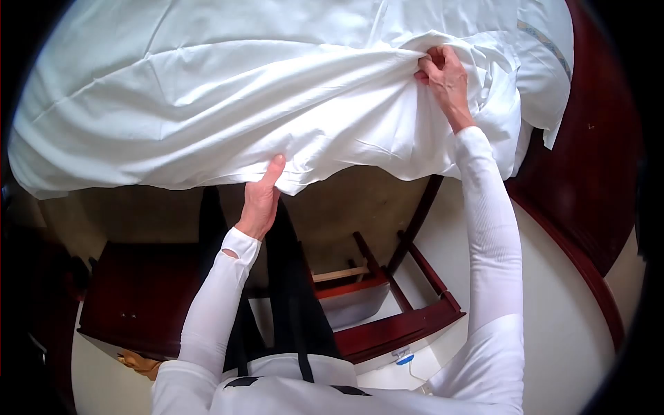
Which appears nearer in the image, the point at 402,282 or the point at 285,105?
the point at 285,105

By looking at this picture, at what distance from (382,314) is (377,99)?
132.2 centimetres

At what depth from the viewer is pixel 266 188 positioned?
0.986ft

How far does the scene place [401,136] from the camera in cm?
33.7

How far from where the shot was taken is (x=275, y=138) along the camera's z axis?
28.6 centimetres

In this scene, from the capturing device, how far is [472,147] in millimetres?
221

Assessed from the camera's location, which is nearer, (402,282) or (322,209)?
(322,209)

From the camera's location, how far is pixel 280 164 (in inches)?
12.20

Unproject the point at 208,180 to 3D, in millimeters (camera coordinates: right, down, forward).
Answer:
(-210, -49, 336)

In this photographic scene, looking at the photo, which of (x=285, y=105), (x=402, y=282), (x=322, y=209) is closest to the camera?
(x=285, y=105)

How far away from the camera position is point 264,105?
24.8cm

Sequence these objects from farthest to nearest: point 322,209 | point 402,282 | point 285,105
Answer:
1. point 402,282
2. point 322,209
3. point 285,105

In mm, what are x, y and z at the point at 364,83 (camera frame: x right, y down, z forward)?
(55, -180, 267)

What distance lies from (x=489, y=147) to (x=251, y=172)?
34.9 centimetres

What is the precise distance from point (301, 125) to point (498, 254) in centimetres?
30.6

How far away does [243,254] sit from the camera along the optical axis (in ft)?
0.971

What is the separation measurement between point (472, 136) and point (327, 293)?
90.7cm

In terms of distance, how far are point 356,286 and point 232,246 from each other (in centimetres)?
87.0

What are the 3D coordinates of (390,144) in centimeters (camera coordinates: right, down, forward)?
(10.7, -10.7, 34.0)

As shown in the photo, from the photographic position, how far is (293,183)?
0.306m

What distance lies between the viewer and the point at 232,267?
0.284m

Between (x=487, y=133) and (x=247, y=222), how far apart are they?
1.368 ft
